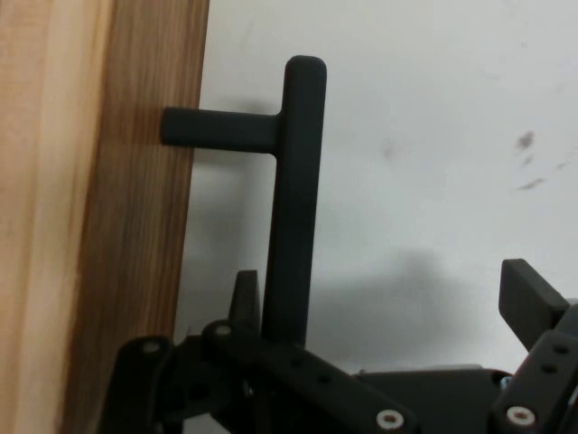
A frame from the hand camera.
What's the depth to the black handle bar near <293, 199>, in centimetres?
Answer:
Close to 16.9 cm.
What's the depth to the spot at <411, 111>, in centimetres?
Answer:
Close to 25.1 cm.
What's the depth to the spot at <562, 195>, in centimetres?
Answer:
Close to 24.2 cm.
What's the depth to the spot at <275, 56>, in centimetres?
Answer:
Close to 25.8 cm.
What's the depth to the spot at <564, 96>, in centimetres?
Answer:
Close to 24.8 cm.
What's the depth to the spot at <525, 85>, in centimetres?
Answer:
Close to 24.9 cm.
